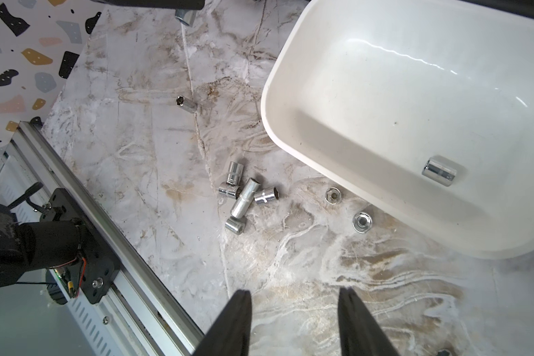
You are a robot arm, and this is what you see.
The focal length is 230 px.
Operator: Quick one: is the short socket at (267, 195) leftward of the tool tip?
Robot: Yes
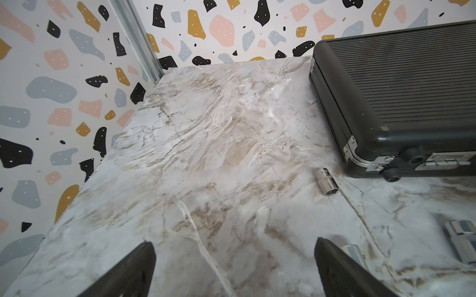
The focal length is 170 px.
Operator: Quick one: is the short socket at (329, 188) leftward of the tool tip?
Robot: No
